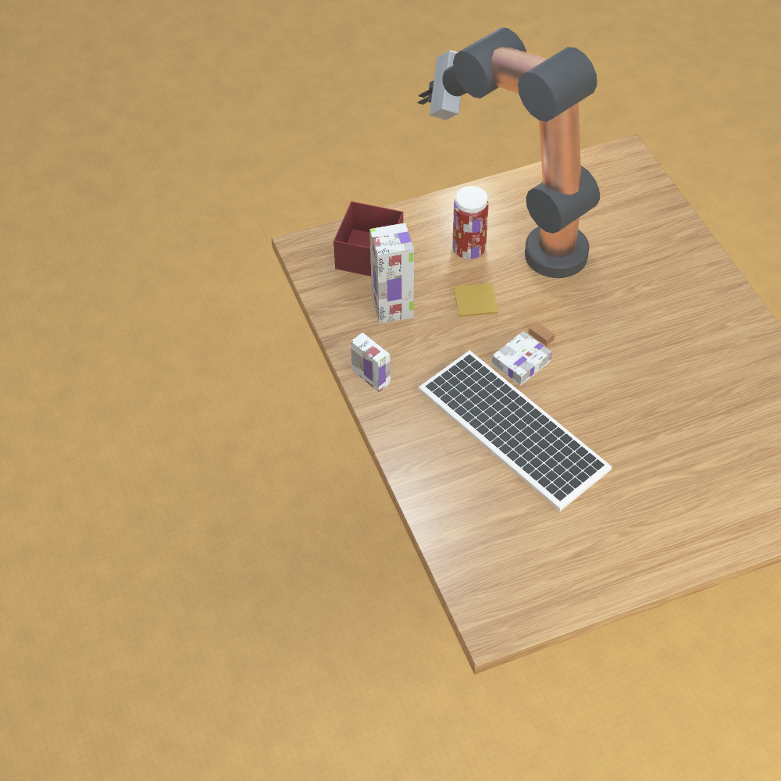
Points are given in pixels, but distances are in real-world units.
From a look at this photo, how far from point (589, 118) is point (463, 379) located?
5.270 ft

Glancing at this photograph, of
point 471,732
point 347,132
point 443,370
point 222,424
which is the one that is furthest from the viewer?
point 347,132

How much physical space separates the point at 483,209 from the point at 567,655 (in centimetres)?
94.2

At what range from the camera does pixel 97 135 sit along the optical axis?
3.931 m

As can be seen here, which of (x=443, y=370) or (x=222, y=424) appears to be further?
(x=222, y=424)

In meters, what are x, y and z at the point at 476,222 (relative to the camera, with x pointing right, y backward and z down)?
(0.165, -2.712, -0.321)

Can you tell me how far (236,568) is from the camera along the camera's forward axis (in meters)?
3.067

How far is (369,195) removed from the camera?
3.772 meters

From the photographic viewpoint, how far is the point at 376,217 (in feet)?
9.191

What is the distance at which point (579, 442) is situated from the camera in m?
2.501

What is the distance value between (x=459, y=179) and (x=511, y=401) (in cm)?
138.1

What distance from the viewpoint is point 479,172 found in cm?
382.3

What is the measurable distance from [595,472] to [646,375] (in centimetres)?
25.6

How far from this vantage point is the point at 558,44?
4154 mm

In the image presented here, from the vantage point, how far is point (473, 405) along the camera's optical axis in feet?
8.368

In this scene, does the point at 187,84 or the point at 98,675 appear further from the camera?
the point at 187,84

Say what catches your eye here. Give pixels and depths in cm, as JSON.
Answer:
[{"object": "tile", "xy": [476, 299], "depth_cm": 272.5}, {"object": "block", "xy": [541, 333], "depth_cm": 265.4}]

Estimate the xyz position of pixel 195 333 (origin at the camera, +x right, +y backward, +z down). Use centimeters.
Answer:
(-48.0, -348.2, -14.1)
